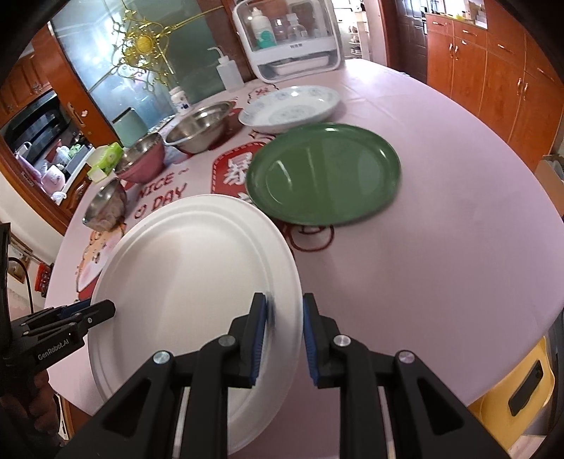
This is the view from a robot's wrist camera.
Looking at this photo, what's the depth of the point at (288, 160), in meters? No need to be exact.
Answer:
0.26 meters
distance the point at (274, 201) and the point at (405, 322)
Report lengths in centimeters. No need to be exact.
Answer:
17 centimeters
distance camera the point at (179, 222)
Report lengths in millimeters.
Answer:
189 millimeters
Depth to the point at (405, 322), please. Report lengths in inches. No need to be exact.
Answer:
6 inches
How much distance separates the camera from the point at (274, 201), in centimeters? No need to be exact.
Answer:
23 centimeters
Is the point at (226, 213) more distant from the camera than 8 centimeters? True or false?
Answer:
true
